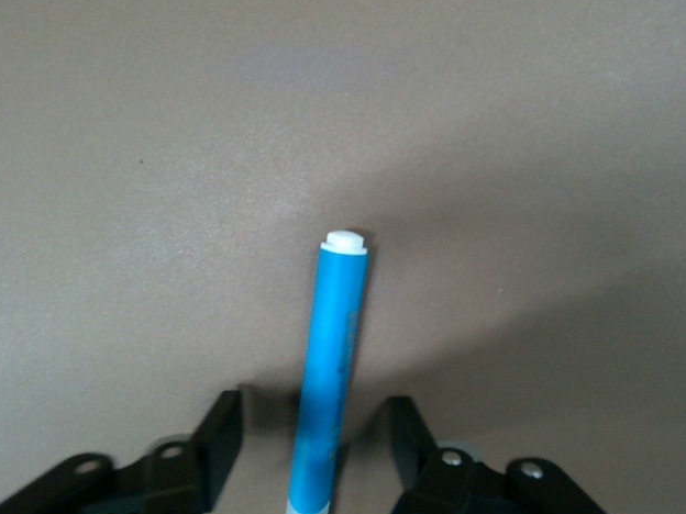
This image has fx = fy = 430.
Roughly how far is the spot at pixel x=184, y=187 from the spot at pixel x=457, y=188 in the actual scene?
Approximately 3.8 in

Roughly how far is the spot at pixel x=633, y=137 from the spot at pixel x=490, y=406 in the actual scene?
Approximately 3.9 in

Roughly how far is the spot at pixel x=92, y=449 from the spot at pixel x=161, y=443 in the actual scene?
Approximately 1.4 in

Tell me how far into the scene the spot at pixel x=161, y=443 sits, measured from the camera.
Approximately 6.2 in

